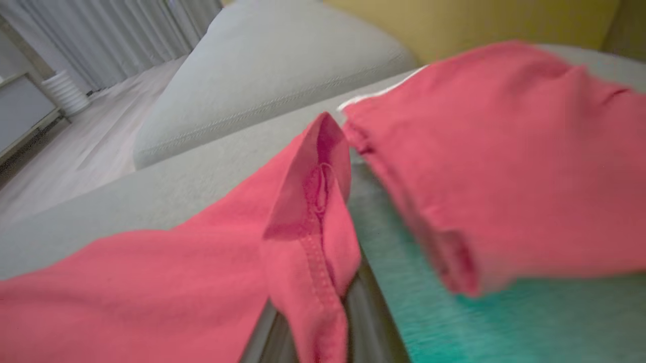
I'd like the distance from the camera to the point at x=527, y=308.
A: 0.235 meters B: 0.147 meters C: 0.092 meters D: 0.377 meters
C

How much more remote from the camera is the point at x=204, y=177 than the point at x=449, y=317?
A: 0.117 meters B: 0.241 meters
A

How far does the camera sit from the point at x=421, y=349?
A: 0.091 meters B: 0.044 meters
A

